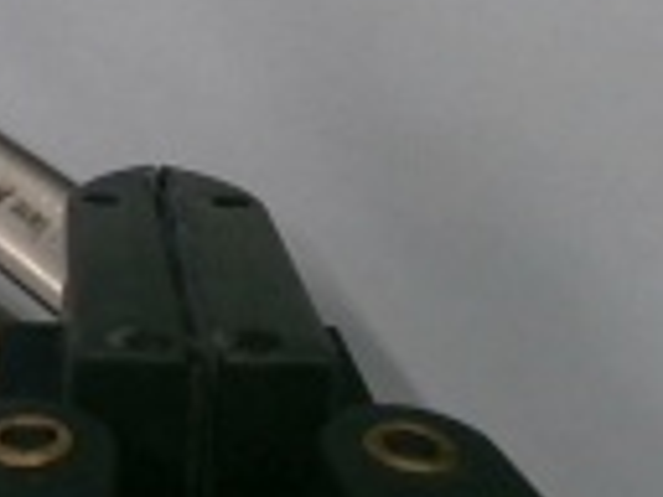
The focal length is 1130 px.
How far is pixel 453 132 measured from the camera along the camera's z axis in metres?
0.131

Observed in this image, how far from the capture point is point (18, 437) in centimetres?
6.7

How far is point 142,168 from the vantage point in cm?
11.5

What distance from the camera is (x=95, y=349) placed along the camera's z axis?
0.237 ft

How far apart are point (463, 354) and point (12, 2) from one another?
62 millimetres

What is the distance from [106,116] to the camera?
12.2 cm

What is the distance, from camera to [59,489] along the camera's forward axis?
6.3cm

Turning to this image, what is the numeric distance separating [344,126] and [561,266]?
0.087 feet

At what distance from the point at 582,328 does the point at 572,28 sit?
0.117ft

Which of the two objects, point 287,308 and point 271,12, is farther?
point 271,12

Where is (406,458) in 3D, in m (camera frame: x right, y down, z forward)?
(0.004, 0.013, 0.073)

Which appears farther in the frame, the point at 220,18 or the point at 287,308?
the point at 220,18

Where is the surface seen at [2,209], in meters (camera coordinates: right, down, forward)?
(-0.034, -0.004, 0.114)

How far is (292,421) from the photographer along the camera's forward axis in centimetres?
7.5

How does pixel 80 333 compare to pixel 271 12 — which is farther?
pixel 271 12

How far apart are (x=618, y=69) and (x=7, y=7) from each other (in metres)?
0.069

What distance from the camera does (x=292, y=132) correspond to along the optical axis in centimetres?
12.6

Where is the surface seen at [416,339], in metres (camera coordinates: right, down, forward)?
(0.008, 0.009, 0.121)

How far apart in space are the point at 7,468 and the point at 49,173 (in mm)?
59

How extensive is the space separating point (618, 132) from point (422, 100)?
2.2 cm

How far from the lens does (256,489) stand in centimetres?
7.6
